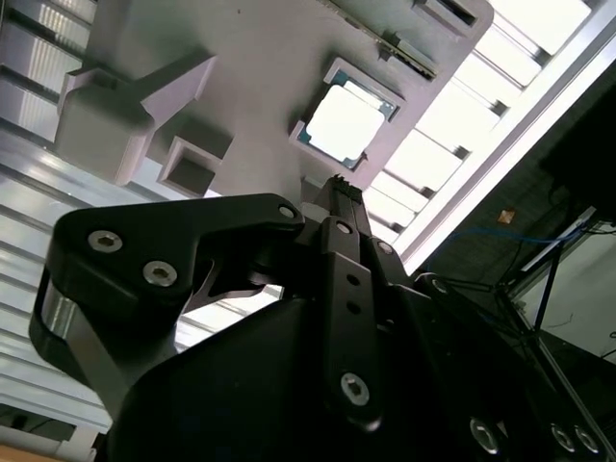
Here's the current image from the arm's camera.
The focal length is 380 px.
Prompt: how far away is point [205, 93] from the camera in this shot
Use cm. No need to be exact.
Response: Looks like 26 centimeters.

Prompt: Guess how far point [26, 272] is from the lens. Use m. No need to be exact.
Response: Point [26, 272] sits about 0.35 meters away.

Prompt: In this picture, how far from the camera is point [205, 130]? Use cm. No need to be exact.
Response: 26 centimeters.

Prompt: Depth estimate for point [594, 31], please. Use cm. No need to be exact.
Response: It's roughly 24 centimeters from the lens.

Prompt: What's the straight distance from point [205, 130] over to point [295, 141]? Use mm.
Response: Looks like 64 millimeters.

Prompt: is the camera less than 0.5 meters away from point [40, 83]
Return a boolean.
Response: true

